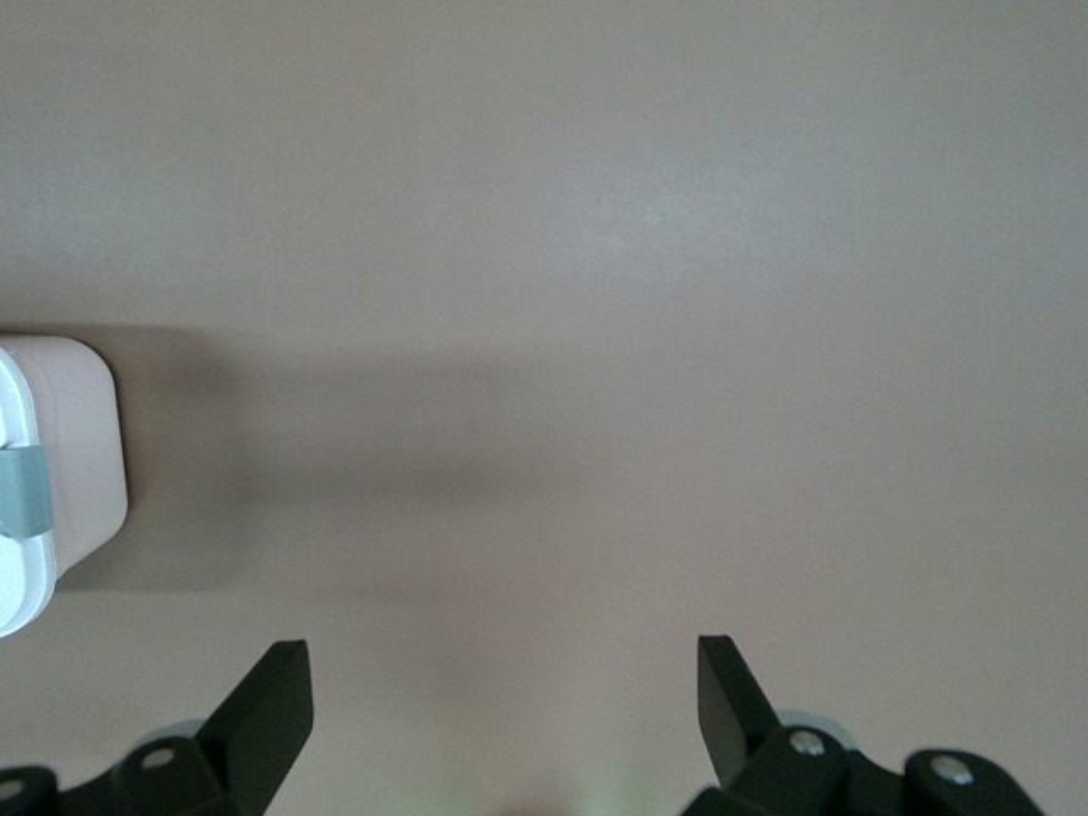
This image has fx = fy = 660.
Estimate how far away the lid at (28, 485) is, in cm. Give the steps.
Actual size: about 17.8 cm
Opposite edges: (28, 386), (28, 623)
Apparent size = 623 - 386 = 237 px
Distance from the camera = focal length * actual size / apparent size = 660 * 17.8 / 237 = 49.6 cm
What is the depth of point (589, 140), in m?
0.551
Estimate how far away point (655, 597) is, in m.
0.634
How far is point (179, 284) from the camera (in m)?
0.579
